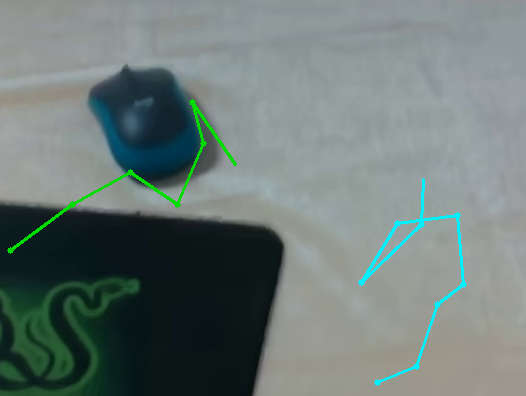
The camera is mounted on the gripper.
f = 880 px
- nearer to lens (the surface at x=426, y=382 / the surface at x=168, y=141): The surface at x=426, y=382
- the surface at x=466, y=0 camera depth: 63.4 cm
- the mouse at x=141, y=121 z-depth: 51.2 cm
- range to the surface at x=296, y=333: 45.0 cm
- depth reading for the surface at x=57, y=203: 52.1 cm
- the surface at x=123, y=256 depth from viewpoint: 48.7 cm
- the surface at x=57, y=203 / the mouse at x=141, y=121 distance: 7.0 cm
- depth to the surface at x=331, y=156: 53.6 cm
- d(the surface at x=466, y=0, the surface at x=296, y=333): 30.6 cm
